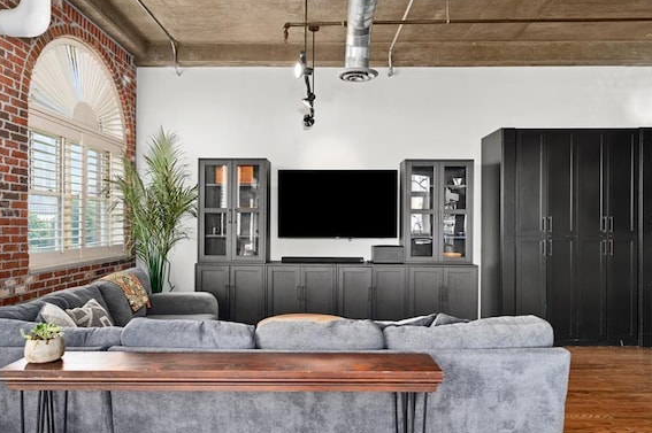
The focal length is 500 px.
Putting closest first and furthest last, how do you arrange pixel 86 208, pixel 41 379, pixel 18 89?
pixel 41 379 < pixel 18 89 < pixel 86 208

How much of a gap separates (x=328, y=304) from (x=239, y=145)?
2177 millimetres

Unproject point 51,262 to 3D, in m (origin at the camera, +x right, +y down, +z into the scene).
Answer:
(-2.30, 0.38, 4.12)

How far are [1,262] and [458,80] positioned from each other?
4.99m

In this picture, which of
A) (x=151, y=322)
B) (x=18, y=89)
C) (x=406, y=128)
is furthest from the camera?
(x=406, y=128)

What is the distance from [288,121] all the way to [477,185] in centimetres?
240

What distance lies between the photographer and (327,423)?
2.18 m

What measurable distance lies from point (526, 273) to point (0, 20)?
501 centimetres

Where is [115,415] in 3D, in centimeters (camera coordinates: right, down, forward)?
(-93, 88, 217)

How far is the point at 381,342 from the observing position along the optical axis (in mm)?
2350

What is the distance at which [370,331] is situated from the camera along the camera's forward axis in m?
2.36

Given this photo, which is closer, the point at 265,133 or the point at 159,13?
the point at 159,13

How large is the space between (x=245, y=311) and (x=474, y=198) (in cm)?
298

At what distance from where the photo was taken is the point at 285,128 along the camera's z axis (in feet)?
19.5

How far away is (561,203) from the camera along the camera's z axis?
5210 mm

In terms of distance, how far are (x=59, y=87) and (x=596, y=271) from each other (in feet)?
18.0

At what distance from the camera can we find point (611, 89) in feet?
19.5

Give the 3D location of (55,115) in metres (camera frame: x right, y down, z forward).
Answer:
(-2.27, -0.85, 4.16)

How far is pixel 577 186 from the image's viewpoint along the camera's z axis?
521 cm

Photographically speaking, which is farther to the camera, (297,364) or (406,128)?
(406,128)

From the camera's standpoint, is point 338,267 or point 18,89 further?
point 338,267

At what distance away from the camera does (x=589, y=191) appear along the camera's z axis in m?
5.21

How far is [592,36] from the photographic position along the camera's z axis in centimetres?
554
